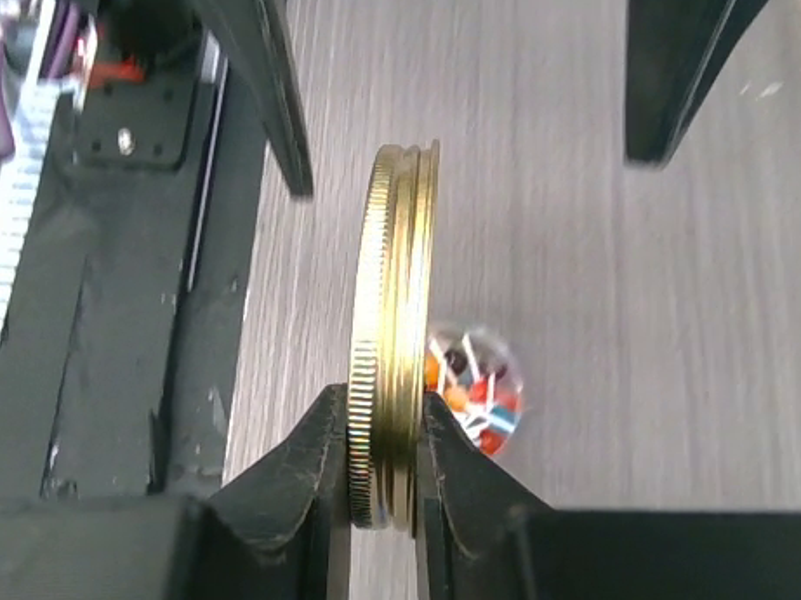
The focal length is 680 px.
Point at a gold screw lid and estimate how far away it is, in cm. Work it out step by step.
Position in the image: (393, 260)
Endpoints: (376, 528), (401, 148)
Apparent size = sqrt((401 - 376)^2 + (528 - 148)^2) = 381 px
Real size ≈ 7.2 cm
Distance from the camera = focal length * real size / apparent size = 680 * 7.2 / 381 = 12.9 cm
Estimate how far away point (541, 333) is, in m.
0.411
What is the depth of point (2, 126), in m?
0.417
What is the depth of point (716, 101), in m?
0.450
